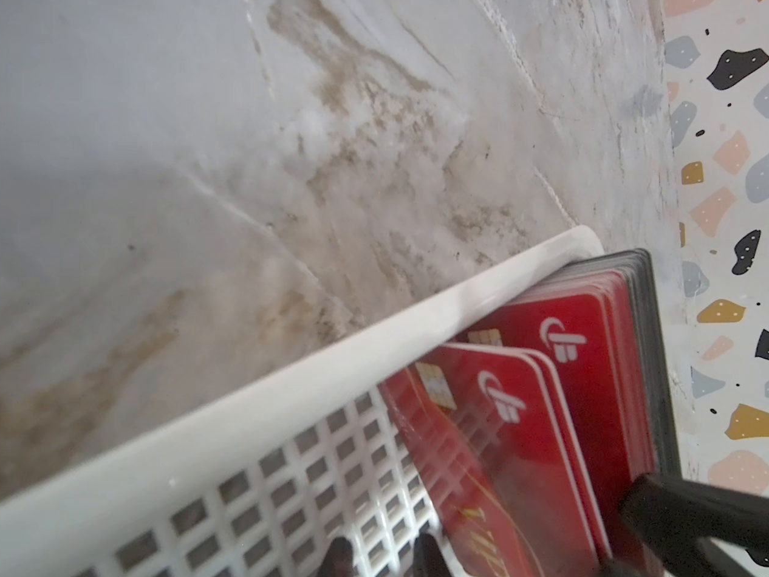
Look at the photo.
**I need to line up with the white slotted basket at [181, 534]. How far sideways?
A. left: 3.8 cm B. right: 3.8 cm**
A. left: 3.8 cm

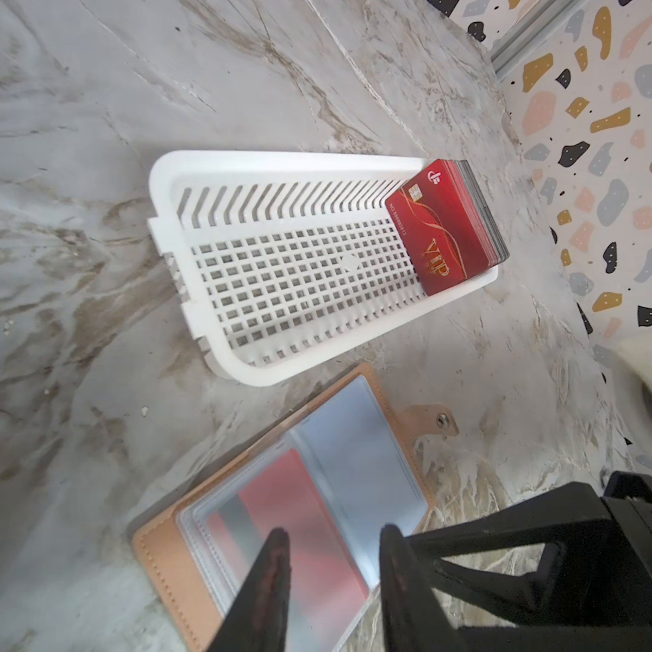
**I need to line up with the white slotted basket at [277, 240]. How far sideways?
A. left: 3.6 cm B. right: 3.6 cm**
A. left: 3.6 cm

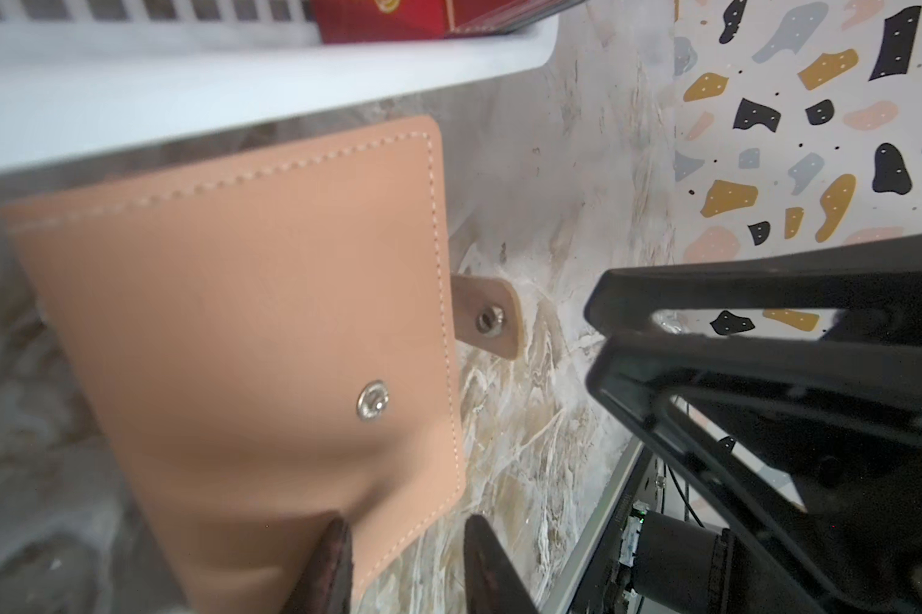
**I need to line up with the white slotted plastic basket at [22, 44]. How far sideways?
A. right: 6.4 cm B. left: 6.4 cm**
B. left: 6.4 cm

